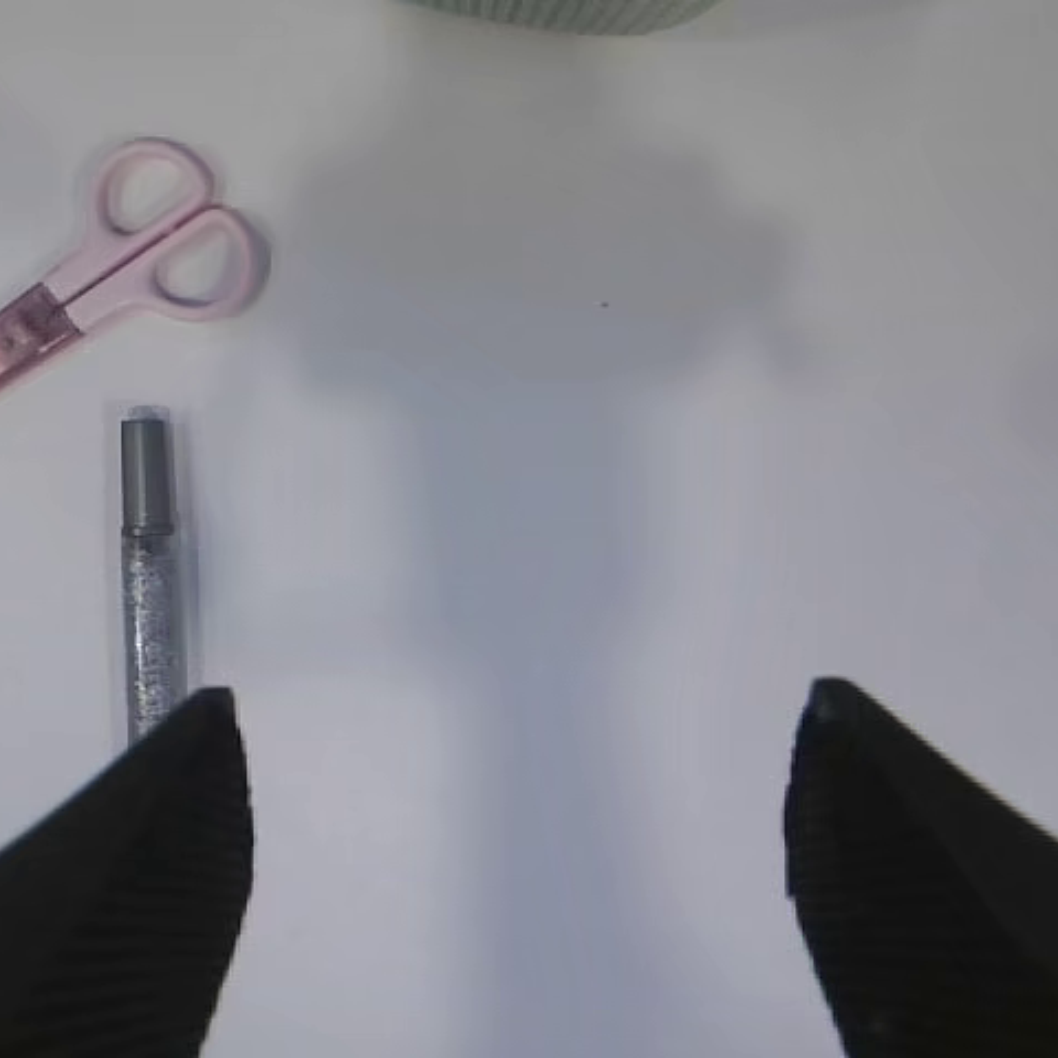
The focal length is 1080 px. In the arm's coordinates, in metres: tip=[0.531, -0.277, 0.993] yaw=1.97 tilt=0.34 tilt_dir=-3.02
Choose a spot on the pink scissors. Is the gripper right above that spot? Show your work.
Pink scissors: at (109, 276)
Where the gripper would land: (436, 507)
Error right in the image ≈ -0.090 m
Error up in the image ≈ 0.066 m
Image right, in the arm's axes = (cos(yaw), sin(yaw)) = (cos(1.97), sin(1.97)) = (-0.389, 0.921)
Image up, in the arm's axes = (-sin(yaw), cos(yaw)) = (-0.921, -0.389)
Move = error right × image right + error up × image up = -0.090 × (-0.389, 0.921) + 0.066 × (-0.921, -0.389) = (-0.026, -0.109) m
Target = tip + move = (0.531, -0.277) + (-0.026, -0.109) = (0.505, -0.386) m
Length of the move = √((-0.026)² + (-0.109)²) = 0.112 m
Lined up (within 0.02 m)? 0.112 ≥ 0.02, so no
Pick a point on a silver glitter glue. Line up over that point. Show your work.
Silver glitter glue: at (153, 605)
Where the gripper would land: (436, 507)
Error right in the image ≈ -0.079 m
Error up in the image ≈ -0.024 m
Image right, in the arm's axes = (cos(yaw), sin(yaw)) = (cos(1.97), sin(1.97)) = (-0.389, 0.921)
Image up, in the arm's axes = (-sin(yaw), cos(yaw)) = (-0.921, -0.389)
Move = error right × image right + error up × image up = -0.079 × (-0.389, 0.921) + (-0.024) × (-0.921, -0.389) = (0.053, -0.063) m
Target = tip + move = (0.531, -0.277) + (0.053, -0.063) = (0.584, -0.340) m
Length of the move = √(0.053² + (-0.063)²) = 0.082 m
Lined up before moving (within 0.02 m)? 0.082 ≥ 0.02, so no
